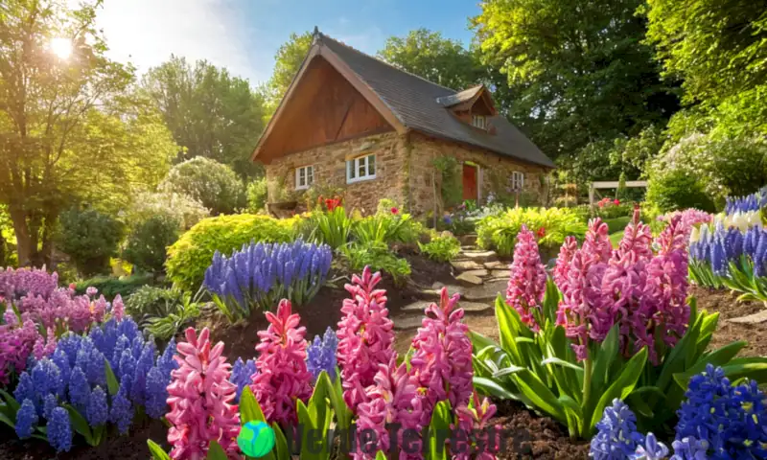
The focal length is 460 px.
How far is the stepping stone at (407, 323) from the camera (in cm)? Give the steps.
Opposite edges: (393, 322), (421, 321)
Actual size ≈ 29.1 cm
Size in the image = sqrt((421 - 393)^2 + (322 - 321)^2) = 28 px
Distance from the camera = focal length * actual size / size in the image = 460 * 29.1 / 28 = 478.1 cm
